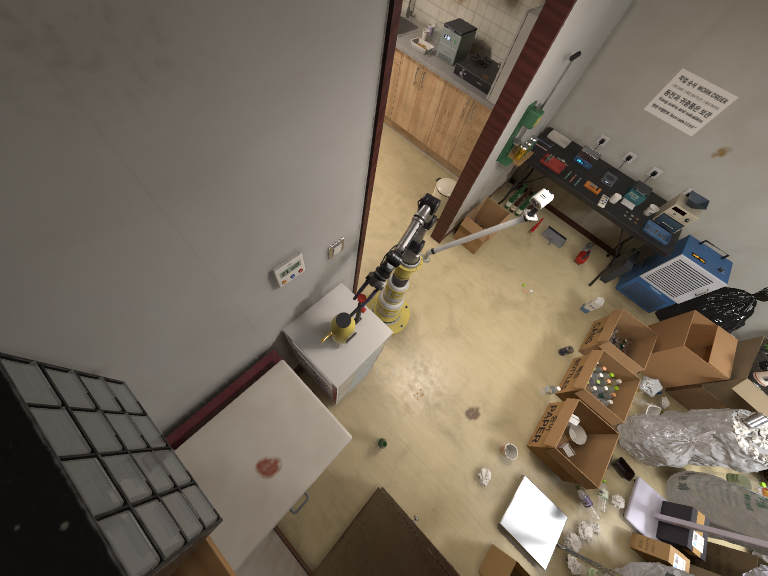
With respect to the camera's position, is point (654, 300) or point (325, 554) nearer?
point (325, 554)

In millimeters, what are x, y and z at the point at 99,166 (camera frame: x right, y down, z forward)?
(-425, -181, 417)

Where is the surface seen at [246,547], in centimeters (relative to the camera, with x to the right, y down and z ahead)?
(-49.3, 93.1, 100.2)

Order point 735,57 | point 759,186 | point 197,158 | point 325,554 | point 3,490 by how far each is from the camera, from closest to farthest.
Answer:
1. point 3,490
2. point 197,158
3. point 325,554
4. point 735,57
5. point 759,186

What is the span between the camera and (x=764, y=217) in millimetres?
2245

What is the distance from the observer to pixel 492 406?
2221mm

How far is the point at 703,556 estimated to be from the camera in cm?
175.7

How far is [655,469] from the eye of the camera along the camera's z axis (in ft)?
7.210

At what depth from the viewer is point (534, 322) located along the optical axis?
8.647 feet

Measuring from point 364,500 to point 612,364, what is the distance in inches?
85.51

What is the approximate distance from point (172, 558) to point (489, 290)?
2.697 metres

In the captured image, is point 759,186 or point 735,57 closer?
point 735,57

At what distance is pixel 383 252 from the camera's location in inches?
107.40

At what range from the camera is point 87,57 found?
13.30 inches

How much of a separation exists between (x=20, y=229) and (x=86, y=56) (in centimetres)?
26.1

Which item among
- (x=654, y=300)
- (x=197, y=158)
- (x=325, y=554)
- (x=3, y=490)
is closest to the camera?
(x=3, y=490)

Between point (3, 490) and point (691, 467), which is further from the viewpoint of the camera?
point (691, 467)

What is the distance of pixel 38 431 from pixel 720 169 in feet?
12.678

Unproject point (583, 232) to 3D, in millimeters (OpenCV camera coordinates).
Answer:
(2331, -648, 3264)

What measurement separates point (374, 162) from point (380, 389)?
1703mm

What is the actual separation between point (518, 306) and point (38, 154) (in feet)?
9.607

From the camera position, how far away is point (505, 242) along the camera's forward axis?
3.039 meters

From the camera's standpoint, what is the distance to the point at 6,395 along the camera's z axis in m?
0.390
